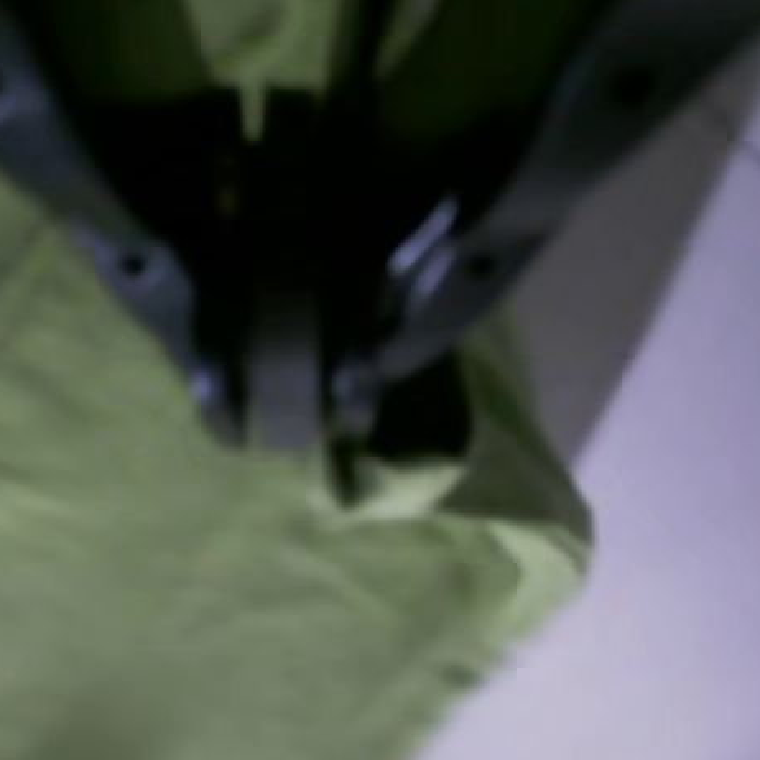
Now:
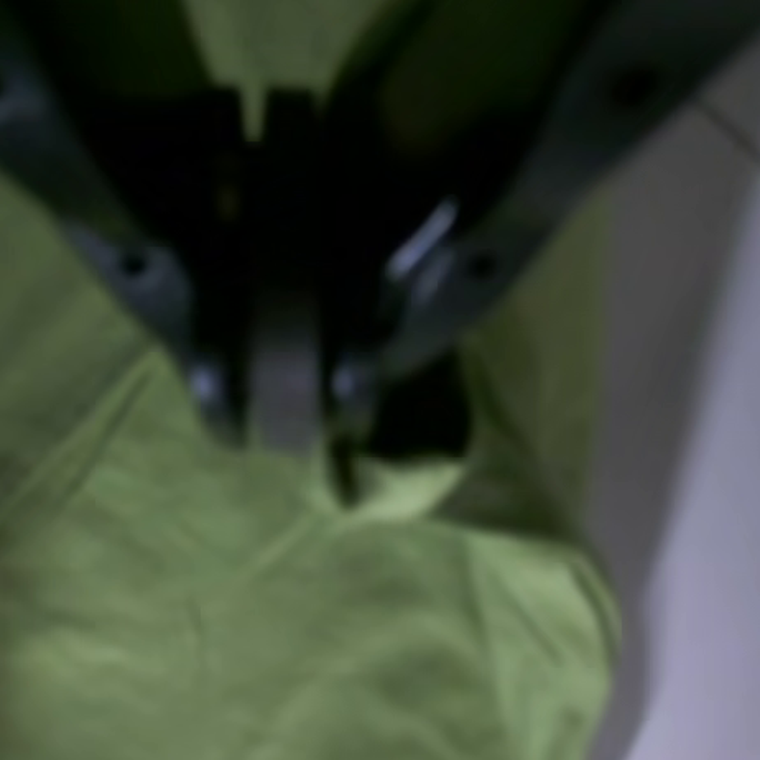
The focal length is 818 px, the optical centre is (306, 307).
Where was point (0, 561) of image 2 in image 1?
out of view
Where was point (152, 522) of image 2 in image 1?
[82, 382]
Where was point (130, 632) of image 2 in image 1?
[67, 478]
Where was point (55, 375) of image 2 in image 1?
out of view
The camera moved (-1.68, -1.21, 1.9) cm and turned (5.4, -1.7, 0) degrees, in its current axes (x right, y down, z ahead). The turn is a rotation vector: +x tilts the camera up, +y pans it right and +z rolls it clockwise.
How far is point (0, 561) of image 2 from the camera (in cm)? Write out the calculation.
Same point in image 1: out of view, so can't triangulate
Depth by eye ≈ 21.9 cm
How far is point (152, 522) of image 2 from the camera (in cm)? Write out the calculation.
Same point in image 1: (82, 382)
Lens distortion: small
Corrected for the turn = (82, 382) rotated by (-5.4, 1.7, 0) degrees = (105, 460)
Disparity in y = 460 − 522 = -62 px
Pixels from centre = 460 − 307 = 153 px
Depth = (focal length × move down − pixels from centre × move ahead) ÷ disparity = (818 × (-1.21) − 153 × 1.9) ÷ (-62) = (-989.78 − 290.7) ÷ (-62) = -1280.48 ÷ (-62) = 20.7 cm
